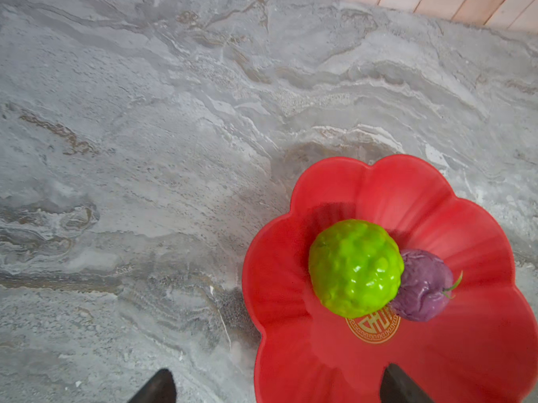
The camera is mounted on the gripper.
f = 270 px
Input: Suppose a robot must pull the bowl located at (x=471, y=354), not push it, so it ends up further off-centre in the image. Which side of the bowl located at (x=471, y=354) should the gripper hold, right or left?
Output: Right.
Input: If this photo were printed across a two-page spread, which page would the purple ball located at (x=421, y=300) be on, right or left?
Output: Right.
